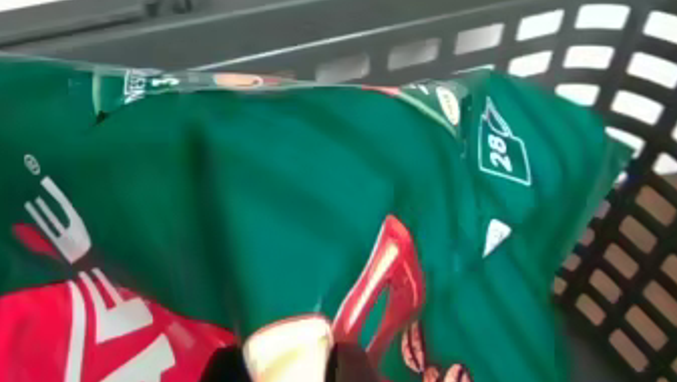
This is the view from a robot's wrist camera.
Prompt: How far into the scene is point (669, 304), counting from the camera? Tell me briefly.
Response: The camera is 37.9 centimetres from point (669, 304).

Prompt: Give me the range from the camera to point (436, 53). Tell me briefly.
Response: That's 30.9 centimetres.

Prompt: Find the distance between point (653, 87) and the camera. Tell me briefly.
Response: Maybe 34.9 centimetres.

